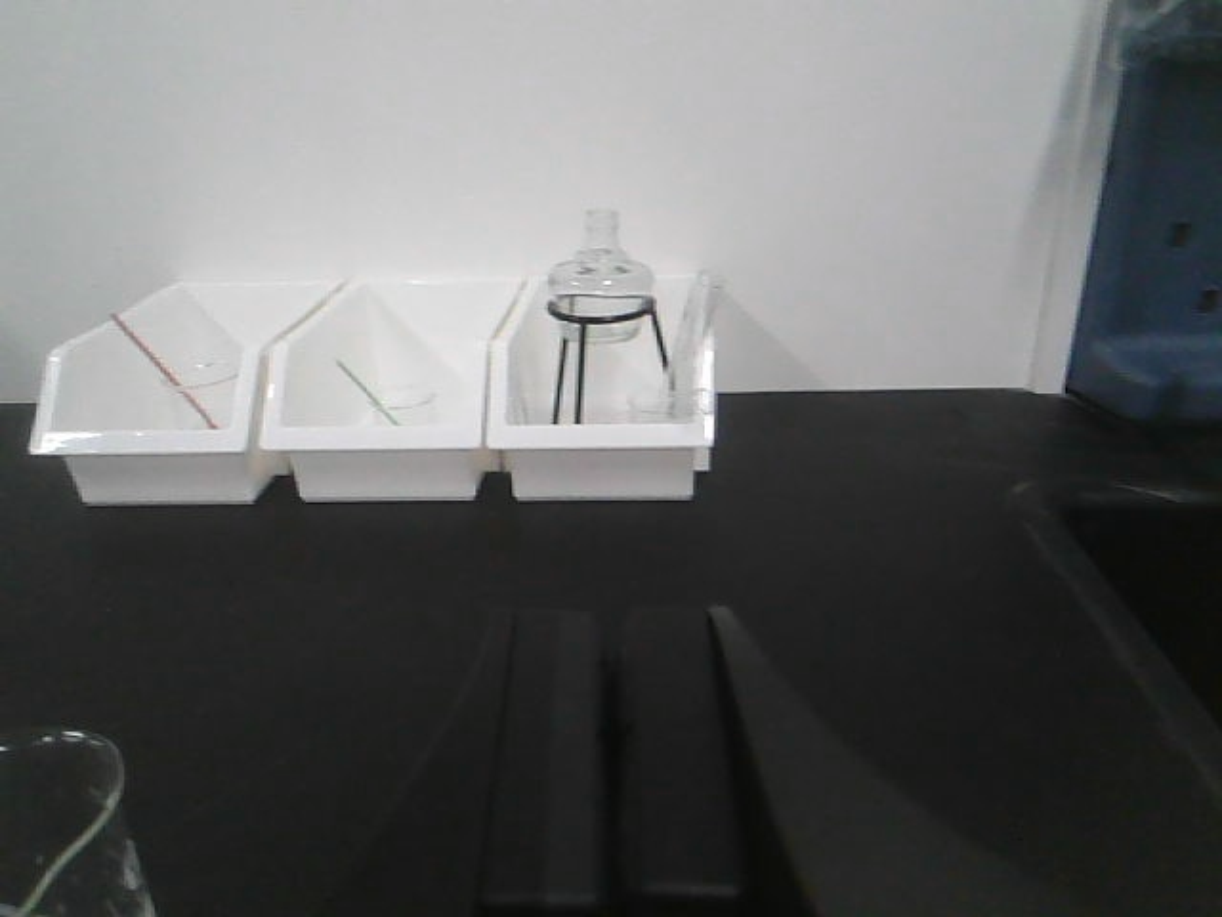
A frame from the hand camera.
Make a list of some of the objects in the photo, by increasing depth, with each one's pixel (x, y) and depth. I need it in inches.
clear glass beaker: [67, 851], 11.0 in
white plastic bin: [627, 446], 24.6 in
clear glass flask: [600, 279], 26.1 in
white plastic bin: [161, 402], 29.3 in
white plastic bin: [380, 394], 31.6 in

